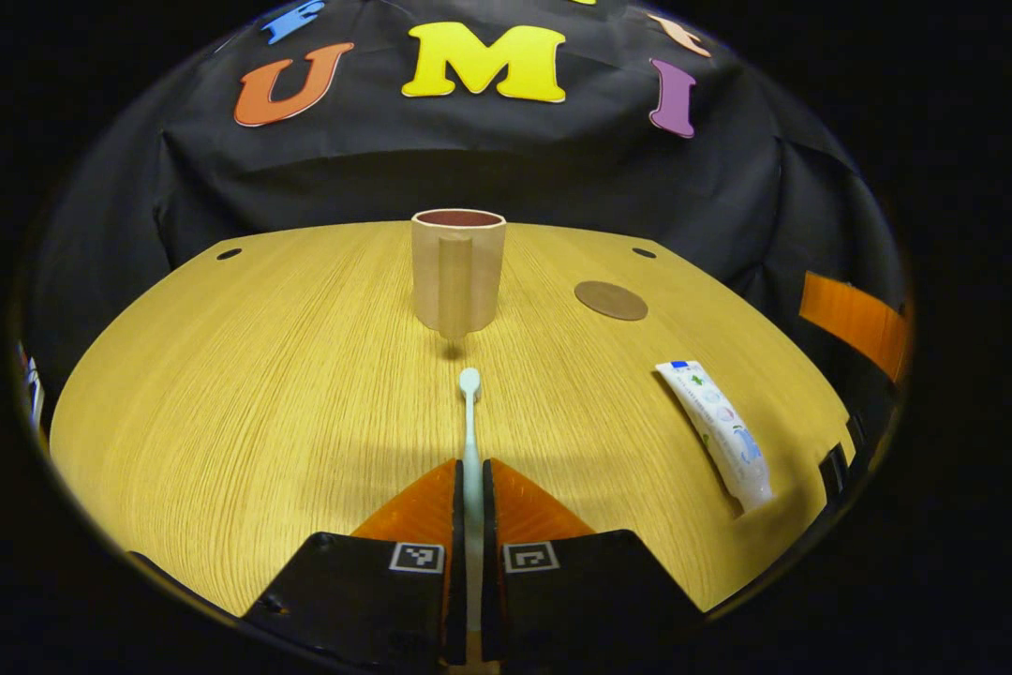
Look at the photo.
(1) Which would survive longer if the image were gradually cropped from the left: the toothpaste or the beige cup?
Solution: the toothpaste
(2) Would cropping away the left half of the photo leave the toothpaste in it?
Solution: yes
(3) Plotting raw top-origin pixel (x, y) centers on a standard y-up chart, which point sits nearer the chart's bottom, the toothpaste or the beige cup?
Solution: the beige cup
